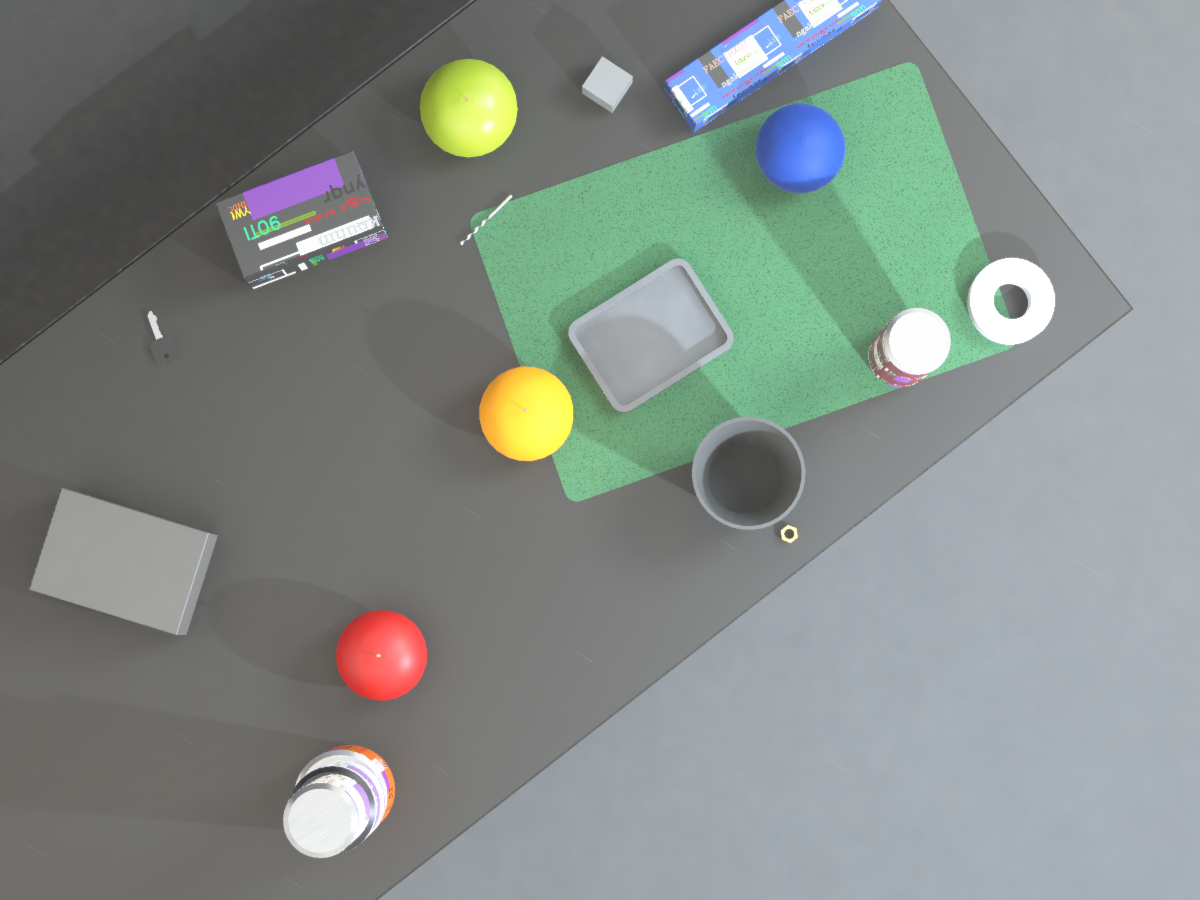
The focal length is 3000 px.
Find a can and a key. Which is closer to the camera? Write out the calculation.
Can: pixel (326, 816), depth ≈ 212.2 cm
Key: pixel (161, 343), depth ≈ 250.5 cm
Comparison: 212.2 < 250.5
Closer to the camera: can
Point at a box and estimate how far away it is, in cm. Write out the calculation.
Pixel: (123, 562)
Opposite edges: (45, 538), (201, 586)
Apparent size = √((201 − 45)² + (586 − 538)²) = 163 px
Actual size ≈ 13.2 cm
Distance from the camera = focal length × actual size ÷ apparent size = 3000 × 13.2 ÷ 163 = 242.9 cm
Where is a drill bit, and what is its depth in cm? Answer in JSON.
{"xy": [488, 217], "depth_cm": 251.5}
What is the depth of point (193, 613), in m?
2.50
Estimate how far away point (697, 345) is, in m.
2.51
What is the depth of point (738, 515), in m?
2.48
